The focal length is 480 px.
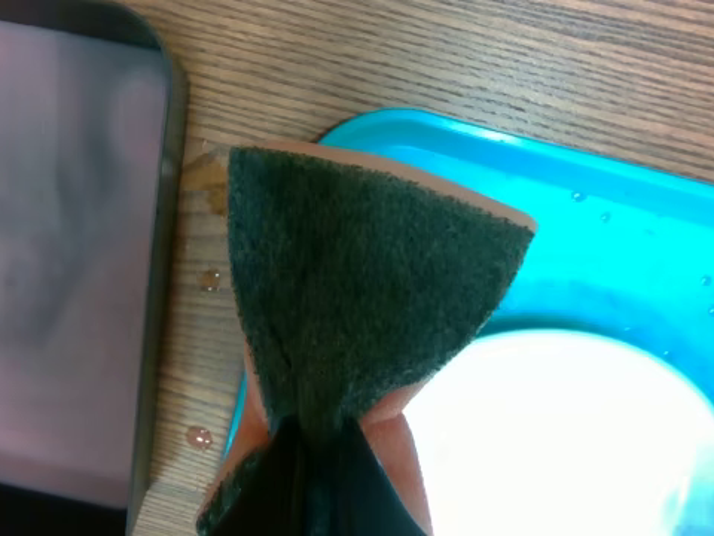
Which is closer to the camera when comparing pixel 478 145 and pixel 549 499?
pixel 478 145

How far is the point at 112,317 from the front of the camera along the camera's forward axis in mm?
243

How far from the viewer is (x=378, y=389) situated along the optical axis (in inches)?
3.55

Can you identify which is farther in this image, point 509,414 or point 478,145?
point 509,414

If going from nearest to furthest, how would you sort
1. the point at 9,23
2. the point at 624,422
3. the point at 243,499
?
1. the point at 243,499
2. the point at 9,23
3. the point at 624,422

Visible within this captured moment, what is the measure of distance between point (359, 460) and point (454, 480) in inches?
8.30

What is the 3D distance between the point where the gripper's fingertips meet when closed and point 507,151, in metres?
0.16

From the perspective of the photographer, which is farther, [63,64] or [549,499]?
[549,499]

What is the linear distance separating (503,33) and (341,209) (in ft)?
0.55

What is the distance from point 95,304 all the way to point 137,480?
0.09 m

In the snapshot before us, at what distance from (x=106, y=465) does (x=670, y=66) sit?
13.54 inches

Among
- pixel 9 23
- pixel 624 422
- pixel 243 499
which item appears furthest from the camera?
pixel 624 422

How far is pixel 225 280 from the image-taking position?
0.24 m

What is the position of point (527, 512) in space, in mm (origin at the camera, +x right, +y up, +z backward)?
(92, -133, -269)

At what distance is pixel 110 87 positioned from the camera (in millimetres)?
216

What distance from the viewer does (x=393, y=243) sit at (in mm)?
89

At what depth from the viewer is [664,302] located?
9.33 inches

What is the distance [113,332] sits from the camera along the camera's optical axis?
0.24 m

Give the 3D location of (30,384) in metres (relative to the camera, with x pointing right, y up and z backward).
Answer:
(-0.182, -0.065, -0.253)

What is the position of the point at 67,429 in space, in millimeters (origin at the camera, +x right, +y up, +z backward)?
(-164, -91, -259)

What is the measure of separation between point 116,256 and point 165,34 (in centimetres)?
10.9

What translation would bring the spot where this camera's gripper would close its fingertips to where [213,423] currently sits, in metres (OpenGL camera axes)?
(-0.070, -0.052, -0.165)

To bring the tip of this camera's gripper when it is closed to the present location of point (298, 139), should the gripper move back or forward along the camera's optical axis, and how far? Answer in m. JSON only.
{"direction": "forward", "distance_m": 0.128}

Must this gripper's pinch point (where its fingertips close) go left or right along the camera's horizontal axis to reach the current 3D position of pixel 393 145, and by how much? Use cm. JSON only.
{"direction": "right", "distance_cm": 2.5}

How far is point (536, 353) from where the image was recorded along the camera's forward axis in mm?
240

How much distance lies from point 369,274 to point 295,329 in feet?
0.06

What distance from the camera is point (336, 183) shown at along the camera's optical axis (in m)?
0.09
